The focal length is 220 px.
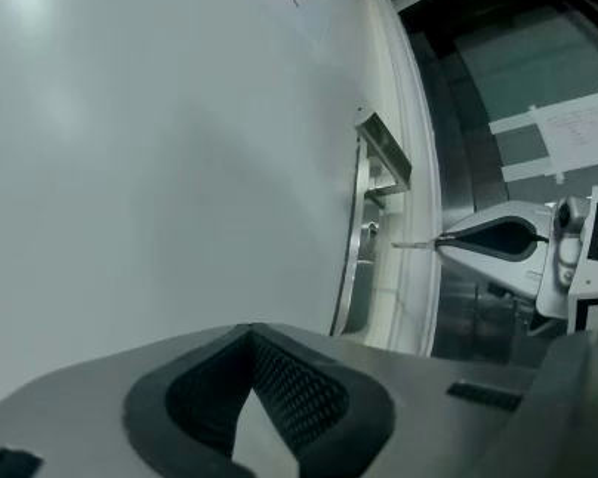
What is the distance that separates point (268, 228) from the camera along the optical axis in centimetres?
18.9

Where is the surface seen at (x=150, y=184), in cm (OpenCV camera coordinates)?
(-9.4, -3.4, 11.9)

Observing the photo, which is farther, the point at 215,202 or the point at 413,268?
the point at 413,268

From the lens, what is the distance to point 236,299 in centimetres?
16.4

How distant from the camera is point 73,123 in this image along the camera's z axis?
3.17 inches

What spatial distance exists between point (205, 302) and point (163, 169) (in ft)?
0.320

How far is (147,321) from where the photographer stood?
117 mm

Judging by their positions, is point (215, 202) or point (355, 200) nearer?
point (215, 202)

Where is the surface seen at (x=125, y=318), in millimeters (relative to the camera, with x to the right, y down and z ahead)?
(-102, 52, 107)

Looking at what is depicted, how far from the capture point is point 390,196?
342mm

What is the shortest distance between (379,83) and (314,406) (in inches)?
21.60

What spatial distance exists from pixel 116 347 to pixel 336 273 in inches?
8.55

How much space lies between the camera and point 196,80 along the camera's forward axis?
140 millimetres

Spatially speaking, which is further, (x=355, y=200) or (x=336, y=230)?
(x=355, y=200)

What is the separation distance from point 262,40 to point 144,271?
0.865 feet

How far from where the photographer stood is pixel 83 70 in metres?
0.079

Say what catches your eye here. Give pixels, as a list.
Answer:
- key (416, 244)

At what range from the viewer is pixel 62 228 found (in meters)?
0.082
